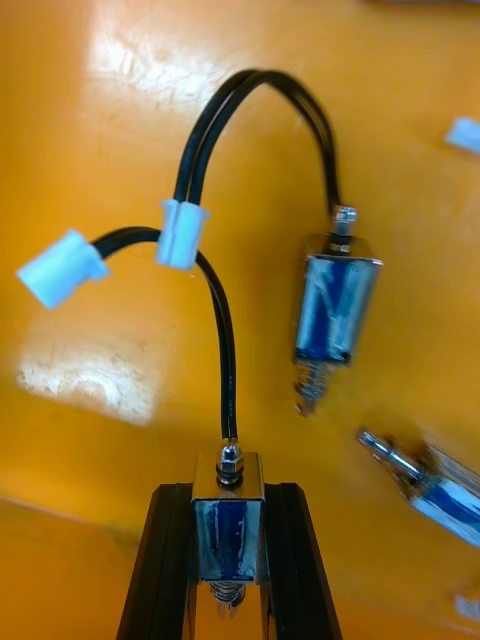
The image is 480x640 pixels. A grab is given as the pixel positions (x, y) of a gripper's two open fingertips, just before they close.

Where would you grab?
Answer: [[249, 309], [390, 332]]

